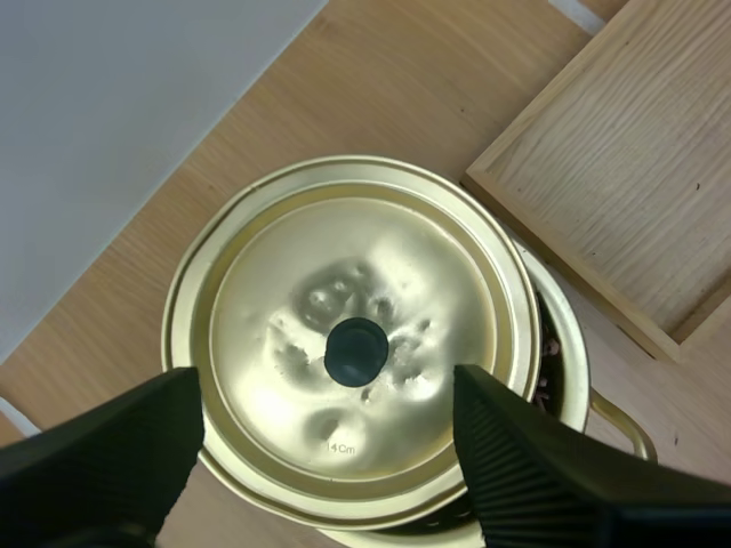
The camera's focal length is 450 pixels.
point [41, 492] depth estimate (millimeters) ... 62
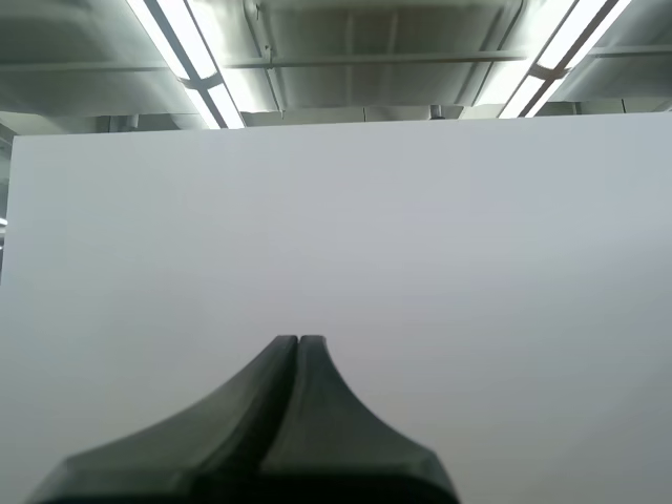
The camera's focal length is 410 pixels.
point [297, 36] depth estimate (millimeters) ... 1931
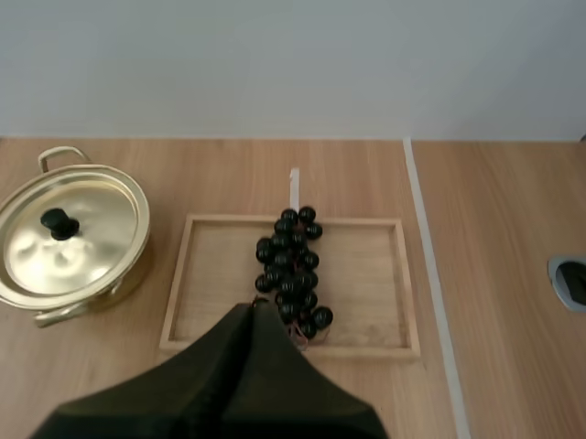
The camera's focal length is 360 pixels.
point [148, 212] depth estimate (millimeters) ... 381
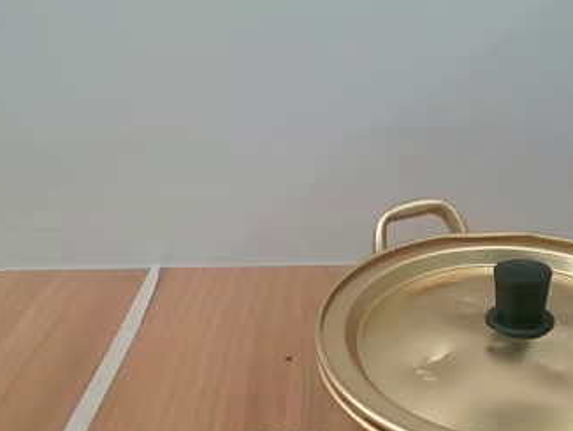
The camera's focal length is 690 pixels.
point [322, 178] depth estimate (millimeters) ... 477
